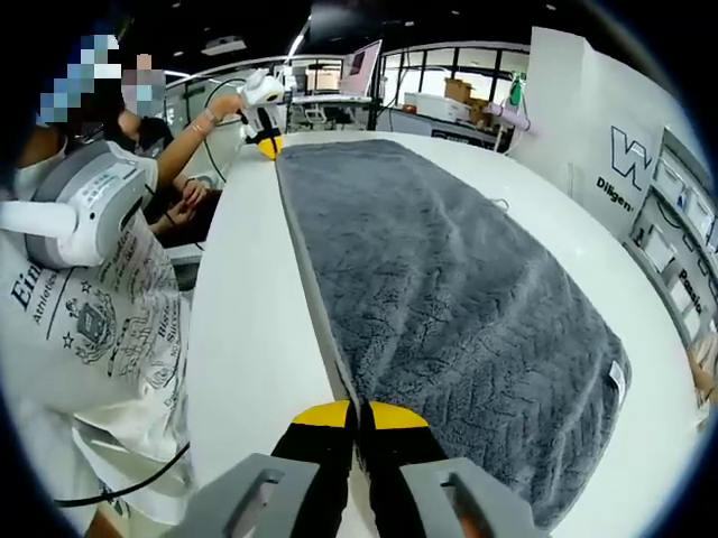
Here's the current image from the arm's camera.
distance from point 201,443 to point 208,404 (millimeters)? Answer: about 28 mm
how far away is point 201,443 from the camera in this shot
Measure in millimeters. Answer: about 95 mm
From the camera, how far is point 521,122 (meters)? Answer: about 1.59 m
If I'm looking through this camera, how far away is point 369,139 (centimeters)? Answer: about 59 cm
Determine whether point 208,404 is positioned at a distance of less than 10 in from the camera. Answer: yes
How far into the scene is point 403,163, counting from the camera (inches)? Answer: about 17 in
